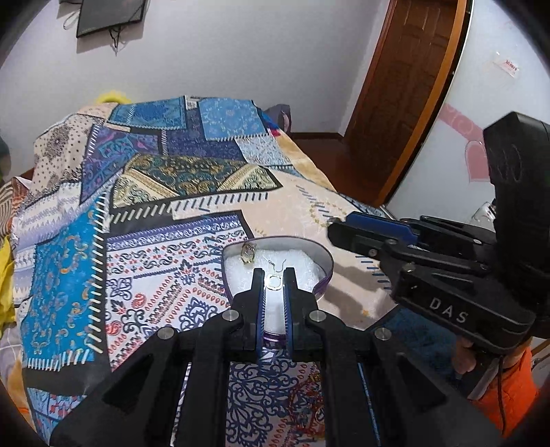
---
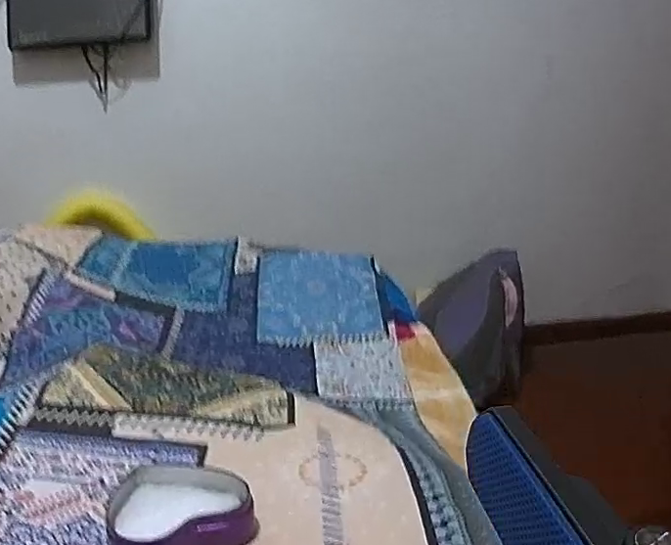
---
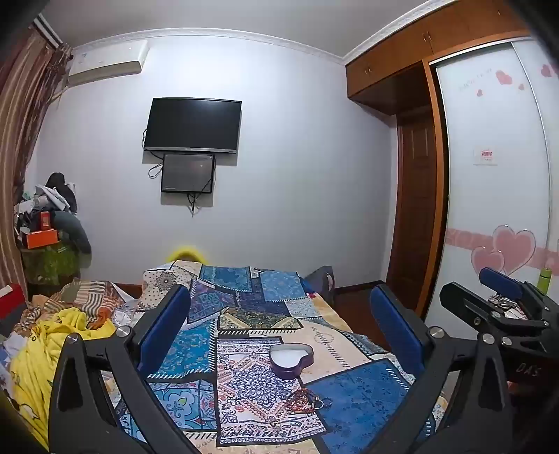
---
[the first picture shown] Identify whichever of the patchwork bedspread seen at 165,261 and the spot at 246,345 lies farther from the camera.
patchwork bedspread seen at 165,261
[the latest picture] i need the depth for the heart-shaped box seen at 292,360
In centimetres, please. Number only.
38.7
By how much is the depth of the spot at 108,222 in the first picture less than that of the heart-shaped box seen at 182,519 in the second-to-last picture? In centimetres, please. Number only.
16.9
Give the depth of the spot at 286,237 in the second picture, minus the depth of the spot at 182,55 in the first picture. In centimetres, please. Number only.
86.1
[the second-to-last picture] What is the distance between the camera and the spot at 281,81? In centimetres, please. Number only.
156.1
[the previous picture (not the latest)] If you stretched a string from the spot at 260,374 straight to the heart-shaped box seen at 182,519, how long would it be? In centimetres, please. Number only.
43.1
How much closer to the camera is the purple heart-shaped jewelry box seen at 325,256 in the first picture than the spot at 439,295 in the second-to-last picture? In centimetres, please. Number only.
153.4
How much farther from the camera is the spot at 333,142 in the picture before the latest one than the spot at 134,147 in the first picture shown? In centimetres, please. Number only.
126.2
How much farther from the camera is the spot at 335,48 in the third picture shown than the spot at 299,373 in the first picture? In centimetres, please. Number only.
143.8
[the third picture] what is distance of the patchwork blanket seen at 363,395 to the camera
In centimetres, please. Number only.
27.7
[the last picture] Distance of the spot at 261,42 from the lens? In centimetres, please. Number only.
148.1
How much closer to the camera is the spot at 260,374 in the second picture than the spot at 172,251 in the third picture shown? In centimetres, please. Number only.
71.8
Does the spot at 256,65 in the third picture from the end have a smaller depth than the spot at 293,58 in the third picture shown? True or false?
True.
